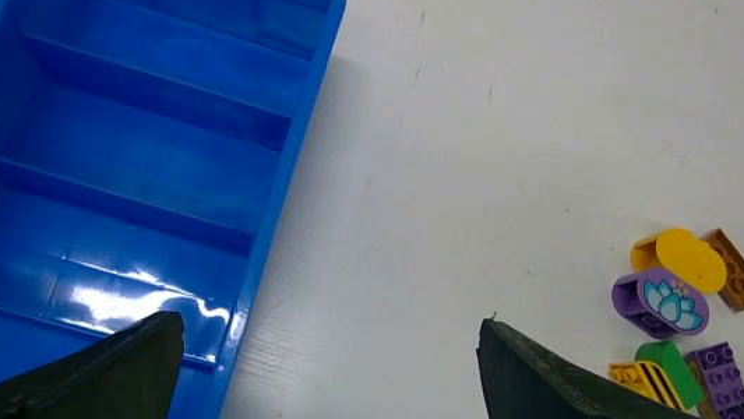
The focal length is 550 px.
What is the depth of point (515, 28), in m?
0.473
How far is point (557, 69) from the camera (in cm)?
47.1
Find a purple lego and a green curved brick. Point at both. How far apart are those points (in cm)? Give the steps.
Purple lego: pixel (651, 298), depth ≈ 40.3 cm
Green curved brick: pixel (663, 354), depth ≈ 39.6 cm
Offset in the image plane ≈ 4.1 cm
Depth offset = 40.3 - 39.6 = 0.7 cm
Total distance = √(offset in the image plane² + depth offset²) = √(4.1² + 0.7²) = 4.2 cm
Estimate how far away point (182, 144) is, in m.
0.394
